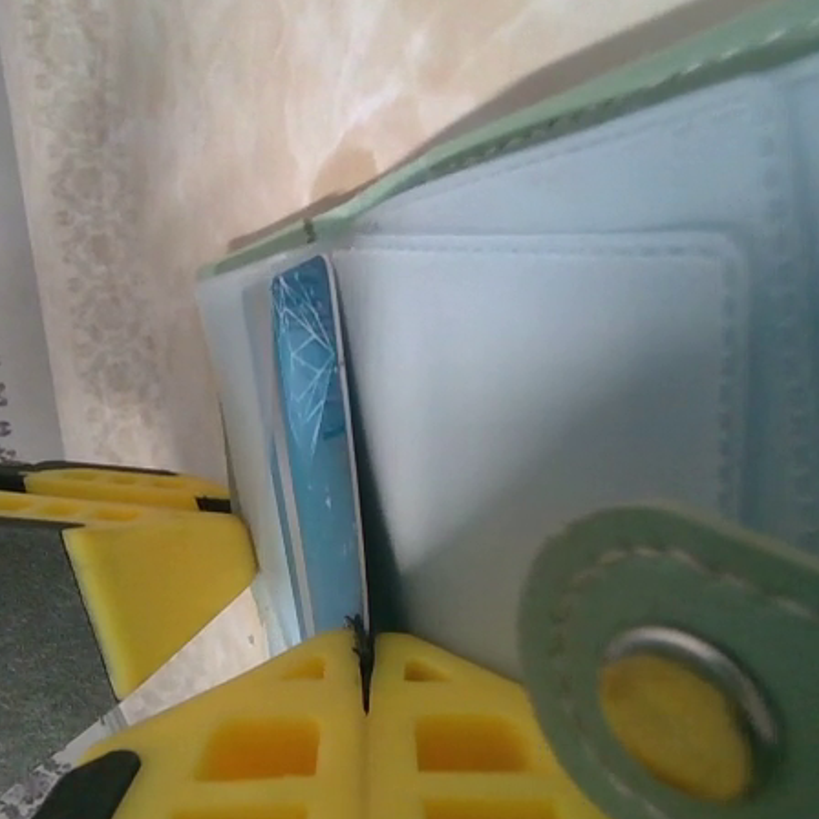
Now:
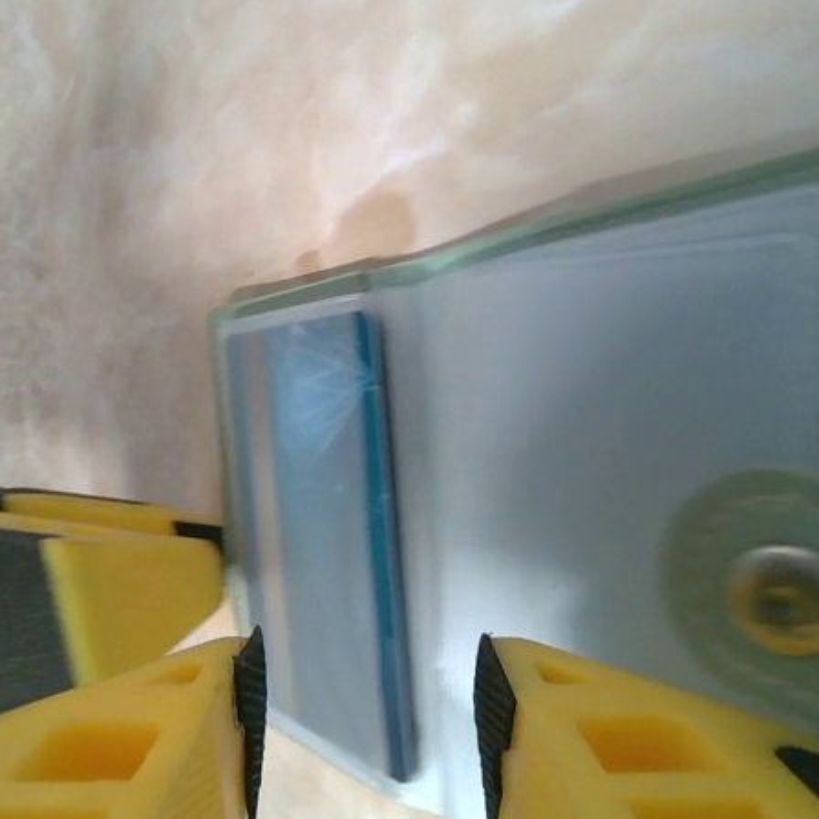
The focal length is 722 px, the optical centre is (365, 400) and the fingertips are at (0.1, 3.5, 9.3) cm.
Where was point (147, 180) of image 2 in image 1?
[160, 152]
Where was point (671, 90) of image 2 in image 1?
out of view
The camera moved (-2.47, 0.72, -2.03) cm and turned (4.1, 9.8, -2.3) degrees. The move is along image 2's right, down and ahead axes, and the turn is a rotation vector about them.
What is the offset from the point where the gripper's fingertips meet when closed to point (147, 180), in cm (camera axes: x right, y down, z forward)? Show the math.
In image 1: (160, 152)
Lens distortion: small
With the camera's turn undone = (160, 152) rotated by (-4.1, -9.8, 2.3) degrees = (35, 184)
Disparity in x = 35 - 147 = -112 px
Pixels from centre = 35 - 365 = -330 px
Depth = (focal length × move right - pixels from centre × move ahead) / disparity = (722 × (-2.47) - (-330) × (-2.03)) / (-112) = (-1783.34 - 669.9) / (-112) = -2453.24 / (-112) = 21.9 cm
Right of the camera = (x - centre x) × depth / focal length = (147 - 365) × 21.9 / 722 = -6.6 cm
Down from the camera = (y - centre y) × depth / focal length = (180 - 400) × 21.9 / 722 = -6.7 cm
From the fingertips = (right, down, depth) - fingertips = (-6.6, -6.7, 21.9) - (0.1, 3.5, 9.3) = (-6.7, -10.2, 12.6) cm
Between the fingers? no
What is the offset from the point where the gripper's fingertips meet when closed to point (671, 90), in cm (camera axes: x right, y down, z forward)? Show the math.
In image 1: out of view, so can't triangulate
Estimated depth ≈ 9.2 cm
Right of the camera = (x - centre x) × depth / focal length = (671 - 365) × 9.2 / 722 = 3.9 cm
Down from the camera = (y - centre y) × depth / focal length = (90 - 400) × 9.2 / 722 = -4.0 cm
From the fingertips = (right, down, depth) - fingertips = (3.9, -4.0, 9.2) - (0.1, 3.5, 9.3) = (3.8, -7.5, -0.1) cm
Between the fingers? no
